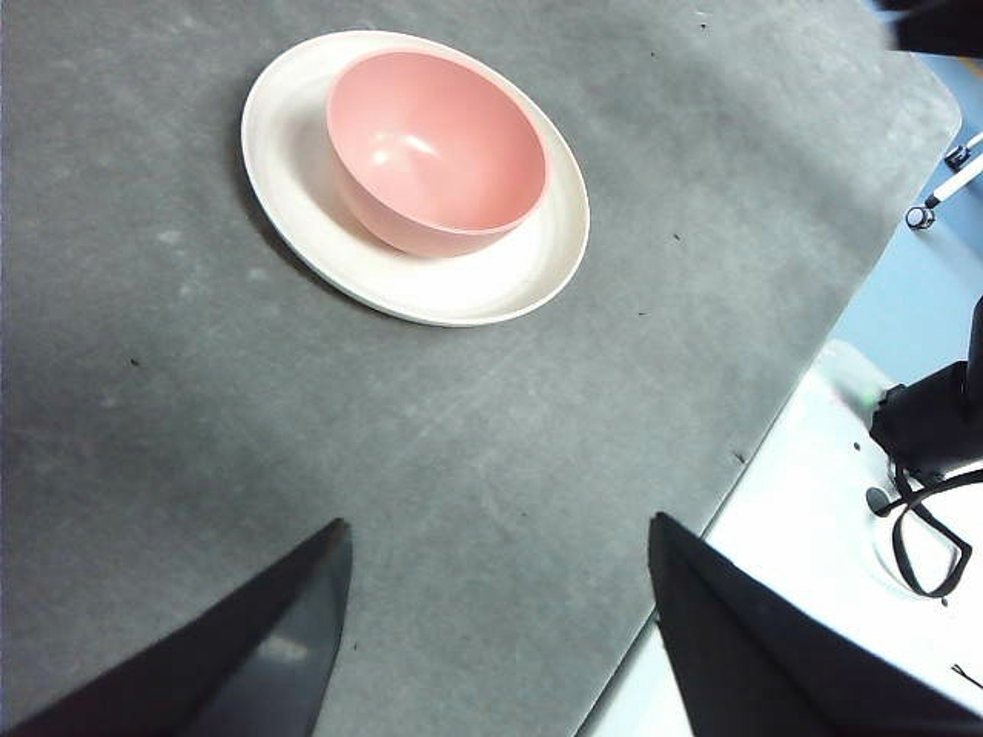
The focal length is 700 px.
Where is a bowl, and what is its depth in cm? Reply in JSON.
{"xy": [438, 146], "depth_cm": 41.8}
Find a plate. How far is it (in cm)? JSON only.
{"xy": [507, 277], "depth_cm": 40.2}
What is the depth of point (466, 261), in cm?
39.9
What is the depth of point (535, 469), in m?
0.366
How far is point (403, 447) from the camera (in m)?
0.341
